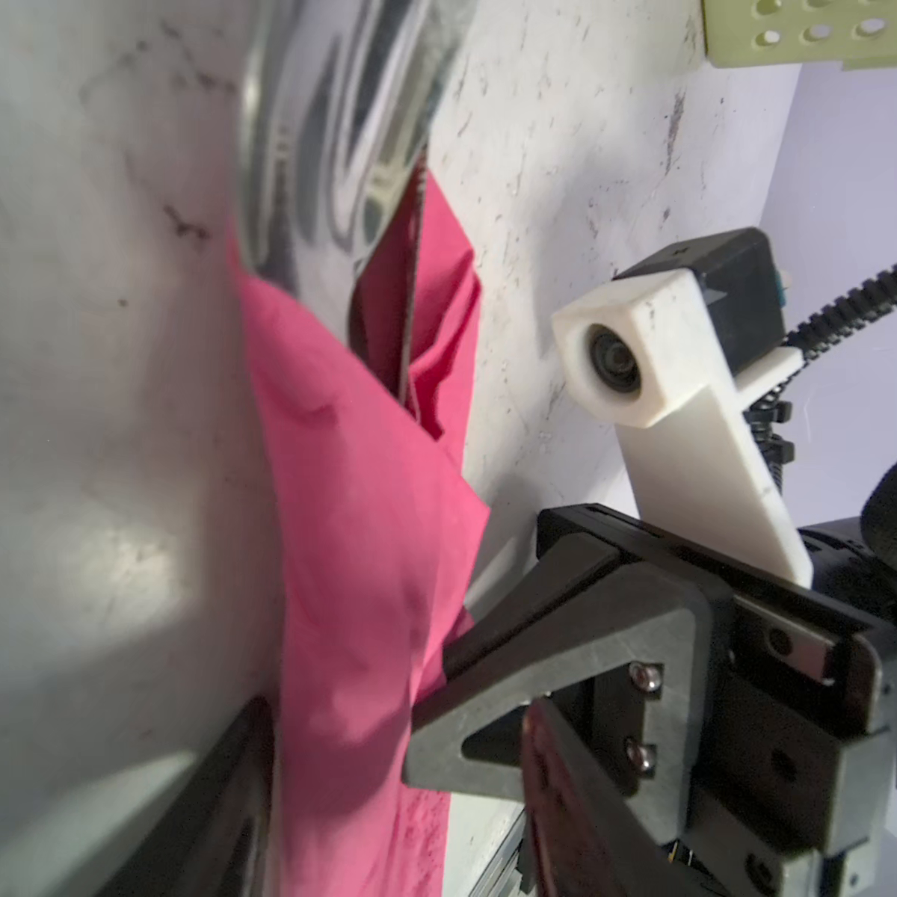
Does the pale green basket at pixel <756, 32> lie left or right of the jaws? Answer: right
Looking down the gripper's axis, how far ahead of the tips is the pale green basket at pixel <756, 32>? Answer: 176 millimeters
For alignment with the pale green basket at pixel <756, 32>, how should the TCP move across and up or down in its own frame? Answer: 140 millimeters to the right and 133 millimeters up
